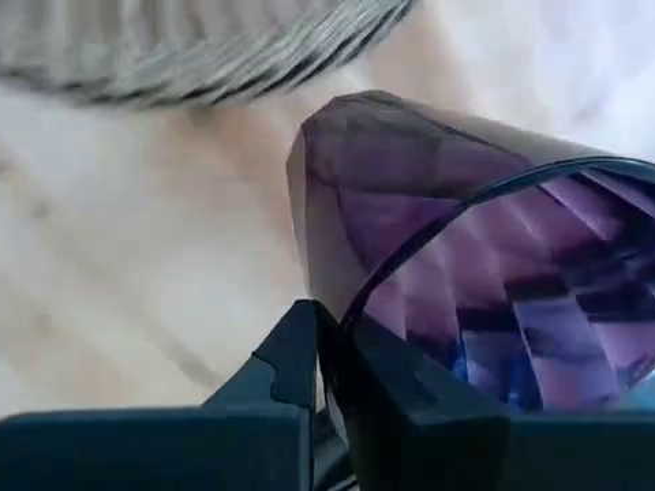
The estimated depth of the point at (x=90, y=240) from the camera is 9.3 inches.
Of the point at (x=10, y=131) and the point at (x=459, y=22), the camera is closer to the point at (x=10, y=131).
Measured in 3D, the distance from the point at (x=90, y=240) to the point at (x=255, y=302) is 4.1 inches.
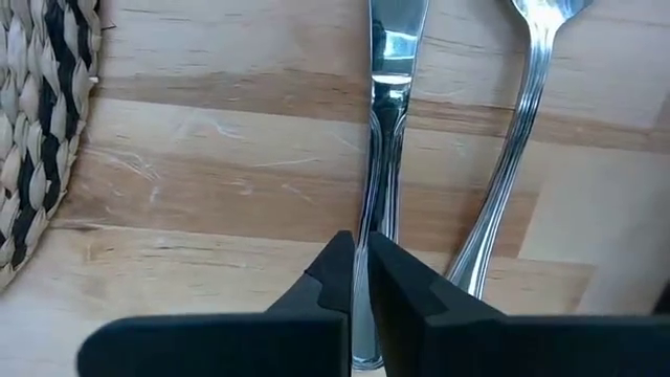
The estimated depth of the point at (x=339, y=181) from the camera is 4.6 inches.
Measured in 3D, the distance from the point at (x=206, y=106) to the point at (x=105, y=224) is 2.3 inches.
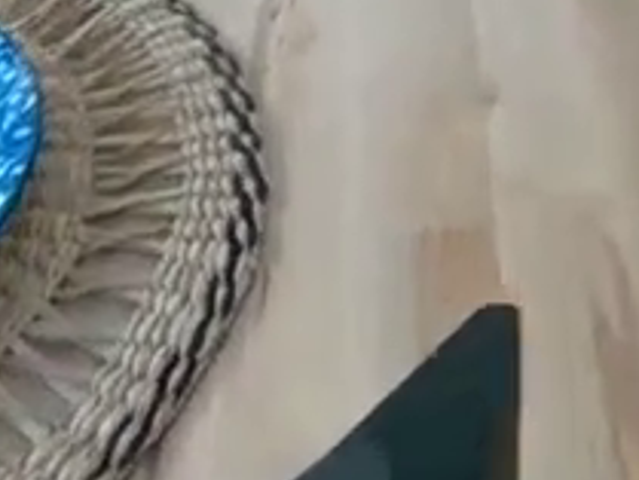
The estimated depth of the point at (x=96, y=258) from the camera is 14.5 inches.
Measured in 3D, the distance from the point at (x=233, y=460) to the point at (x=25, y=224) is 4.9 inches.
